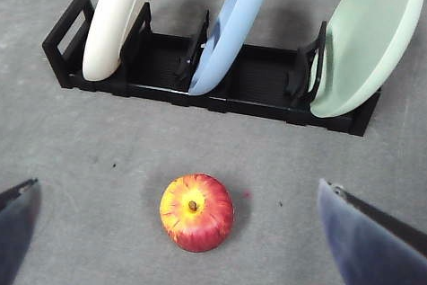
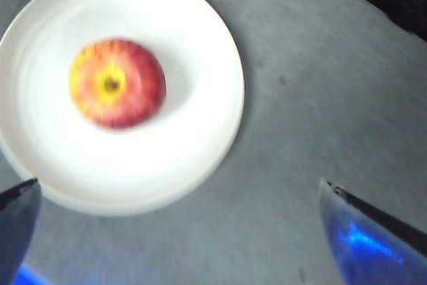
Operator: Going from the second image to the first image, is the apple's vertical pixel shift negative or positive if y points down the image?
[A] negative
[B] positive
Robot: B
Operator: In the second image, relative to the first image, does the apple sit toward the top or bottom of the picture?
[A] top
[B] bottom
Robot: A
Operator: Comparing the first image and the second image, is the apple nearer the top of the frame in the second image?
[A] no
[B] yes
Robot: B
